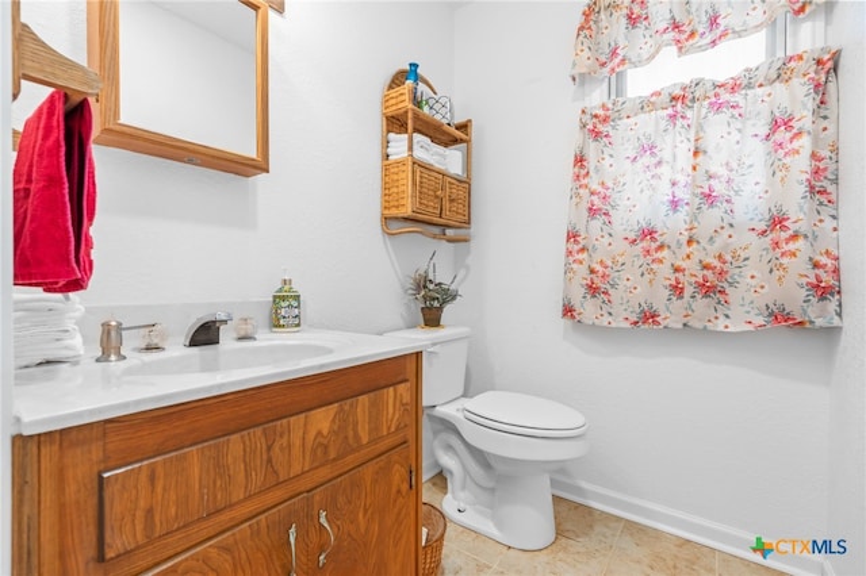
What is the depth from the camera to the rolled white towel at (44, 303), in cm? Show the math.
Edges: (12, 301), (80, 303)
Real size across the view ≈ 12.2 cm
Apparent size = √((80 − 12)² + (303 − 301)²) = 68 px
Focal length ≈ 420 px
Depth = focal length × real size / apparent size = 420 × 12.2 / 68 = 75.4 cm
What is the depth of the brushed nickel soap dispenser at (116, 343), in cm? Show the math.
Edges: (100, 325), (158, 325)
Real size across the view ≈ 11.7 cm
Apparent size = 158 − 100 = 58 px
Depth = focal length × real size / apparent size = 420 × 11.7 / 58 = 84.7 cm
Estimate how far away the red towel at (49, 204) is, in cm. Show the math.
Edges: (54, 90), (54, 293)
Real size across the view ≈ 31.1 cm
Apparent size = 293 − 90 = 203 px
Depth = focal length × real size / apparent size = 420 × 31.1 / 203 = 64.3 cm
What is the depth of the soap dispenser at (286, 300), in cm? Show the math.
Edges: (286, 275), (286, 331)
Real size across the view ≈ 17.0 cm
Apparent size = 331 − 275 = 56 px
Depth = focal length × real size / apparent size = 420 × 17.0 / 56 = 127.5 cm
